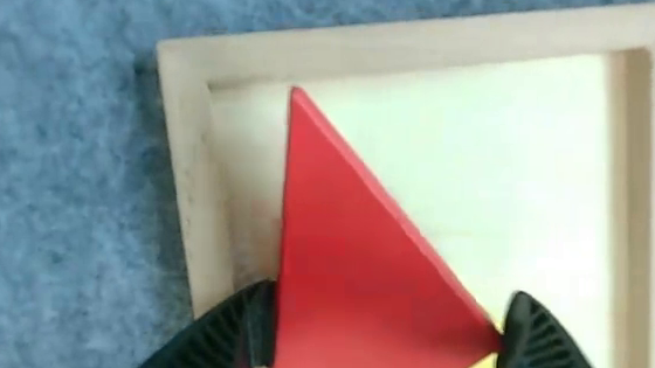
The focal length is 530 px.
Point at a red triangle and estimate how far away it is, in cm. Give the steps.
Pixel: (354, 293)
Endpoints: (277, 283), (472, 296)
Size in the image = sqrt((472 - 277)^2 + (296 - 283)^2) = 195 px
Real size: about 4.0 cm
Depth = focal length * real size / size in the image = 530 * 4.0 / 195 = 10.9 cm
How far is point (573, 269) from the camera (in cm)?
13.6
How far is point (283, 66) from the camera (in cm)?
11.1
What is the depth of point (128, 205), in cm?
11.9
